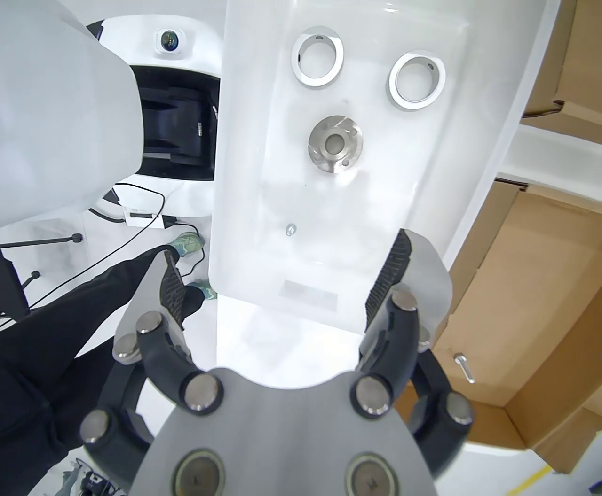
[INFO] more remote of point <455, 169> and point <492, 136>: point <455, 169>
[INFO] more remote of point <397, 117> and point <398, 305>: point <397, 117>
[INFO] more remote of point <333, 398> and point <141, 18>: point <141, 18>
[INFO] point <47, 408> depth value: 46.9 cm
